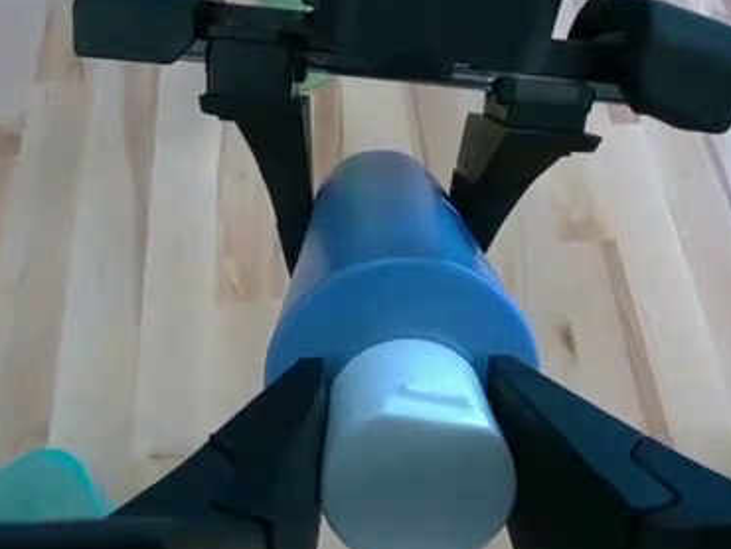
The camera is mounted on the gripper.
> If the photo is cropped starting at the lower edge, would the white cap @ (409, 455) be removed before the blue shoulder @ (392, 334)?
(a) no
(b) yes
b
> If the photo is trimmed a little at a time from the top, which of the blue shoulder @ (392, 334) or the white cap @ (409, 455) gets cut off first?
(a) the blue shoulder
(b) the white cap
a
